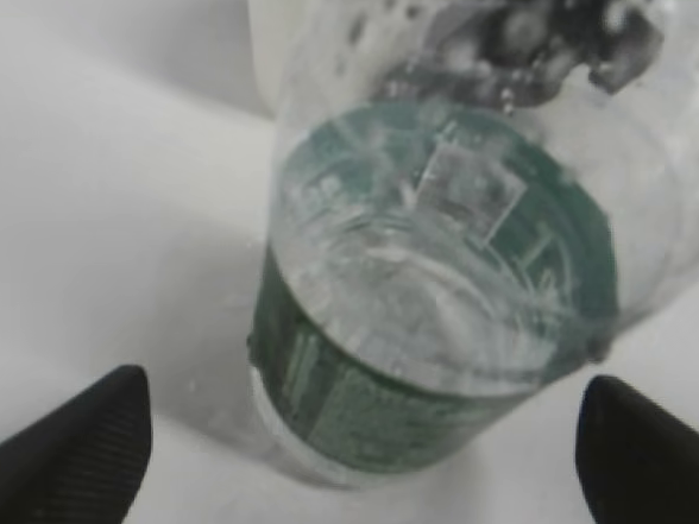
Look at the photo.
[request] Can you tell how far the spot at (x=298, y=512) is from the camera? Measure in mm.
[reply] 142mm.
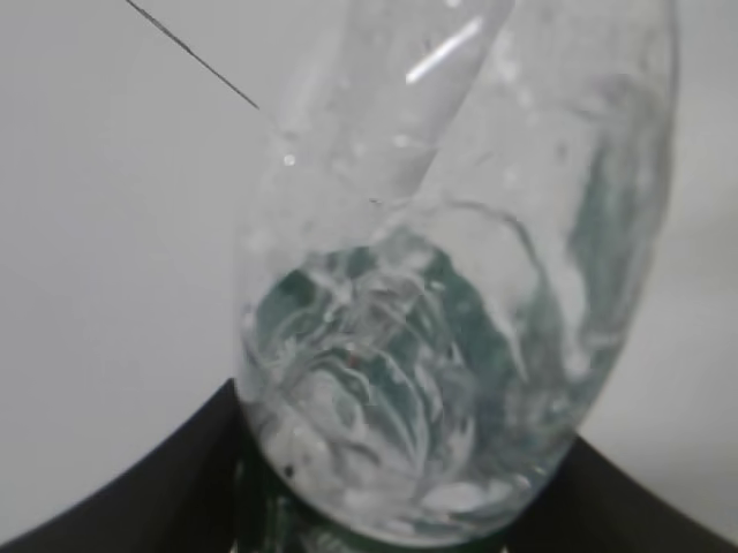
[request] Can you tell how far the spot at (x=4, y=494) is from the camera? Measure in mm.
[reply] 341mm.
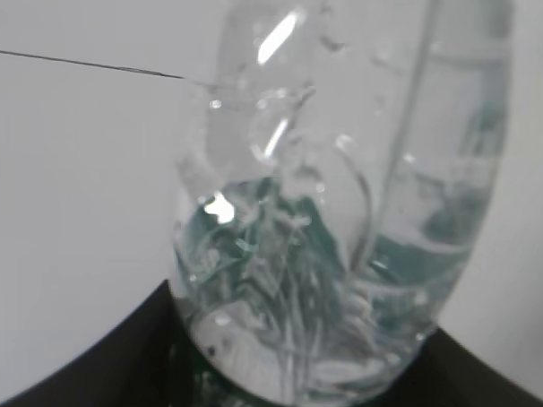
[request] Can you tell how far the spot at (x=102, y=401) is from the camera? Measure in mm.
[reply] 68mm.
